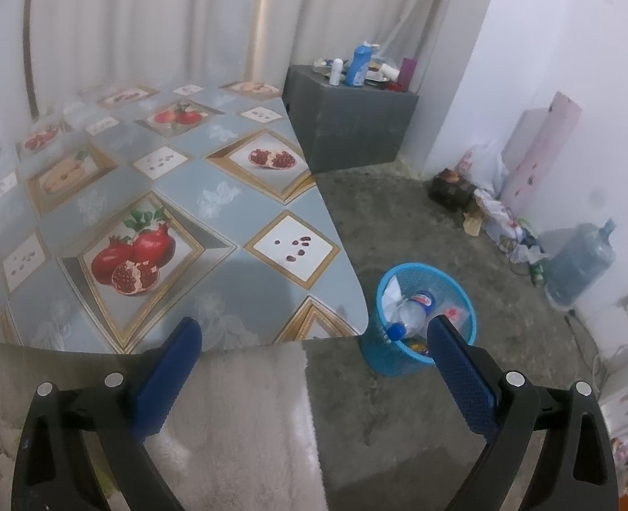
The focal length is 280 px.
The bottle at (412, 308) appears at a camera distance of 21.2 in.
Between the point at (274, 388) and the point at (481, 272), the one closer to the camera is the point at (274, 388).
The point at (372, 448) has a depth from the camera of 20.1 in.
